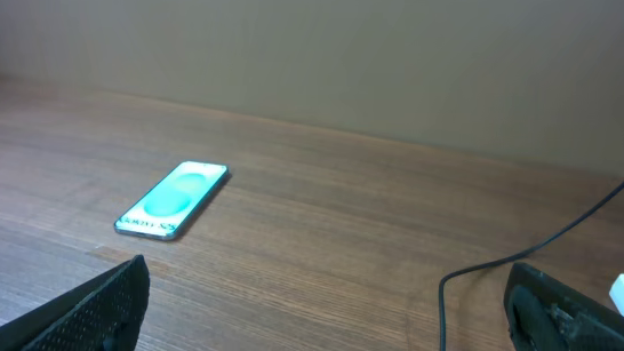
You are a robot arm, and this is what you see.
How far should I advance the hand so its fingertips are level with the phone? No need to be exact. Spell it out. twenty-five centimetres
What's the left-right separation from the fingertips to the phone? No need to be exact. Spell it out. eighteen centimetres to the left
